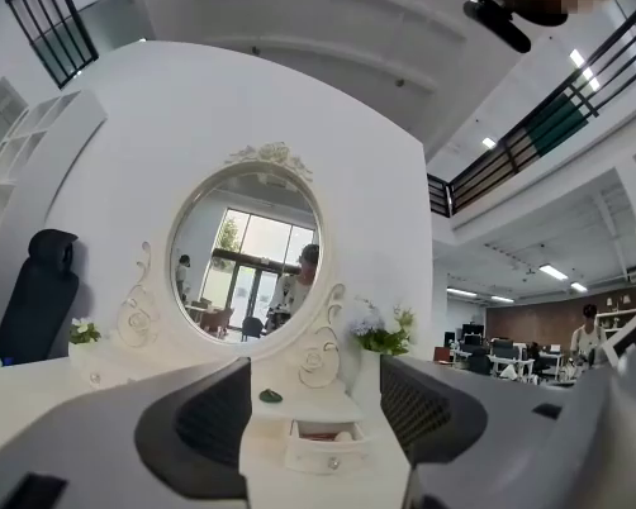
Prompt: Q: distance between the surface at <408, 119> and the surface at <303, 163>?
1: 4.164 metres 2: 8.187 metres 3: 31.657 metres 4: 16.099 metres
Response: 1

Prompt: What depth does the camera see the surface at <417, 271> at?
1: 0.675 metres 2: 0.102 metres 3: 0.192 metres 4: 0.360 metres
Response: 1

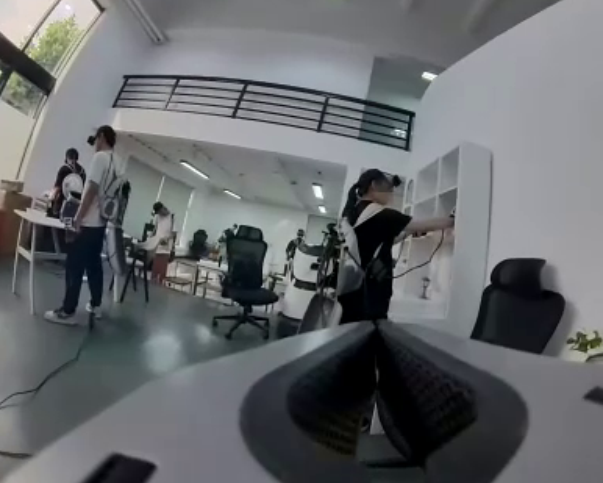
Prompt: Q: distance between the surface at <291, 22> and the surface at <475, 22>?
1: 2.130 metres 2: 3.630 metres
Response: 2

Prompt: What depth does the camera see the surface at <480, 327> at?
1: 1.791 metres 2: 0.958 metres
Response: 2

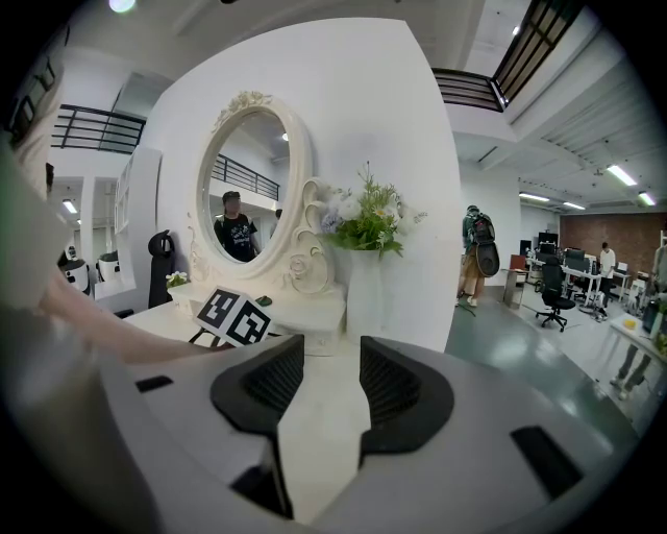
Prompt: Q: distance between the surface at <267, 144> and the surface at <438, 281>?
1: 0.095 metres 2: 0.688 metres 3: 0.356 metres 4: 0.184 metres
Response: 2

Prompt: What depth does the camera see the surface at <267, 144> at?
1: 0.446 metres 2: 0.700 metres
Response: 1

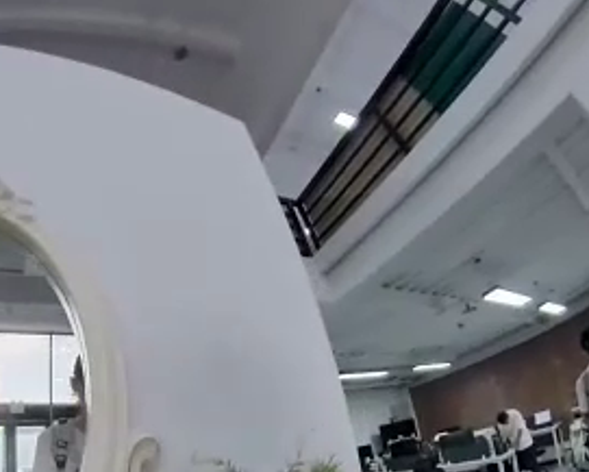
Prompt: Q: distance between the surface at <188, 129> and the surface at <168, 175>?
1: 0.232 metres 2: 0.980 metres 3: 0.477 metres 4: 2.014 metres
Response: 1

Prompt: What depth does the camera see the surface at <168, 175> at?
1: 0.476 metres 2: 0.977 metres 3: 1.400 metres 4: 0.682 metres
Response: 4

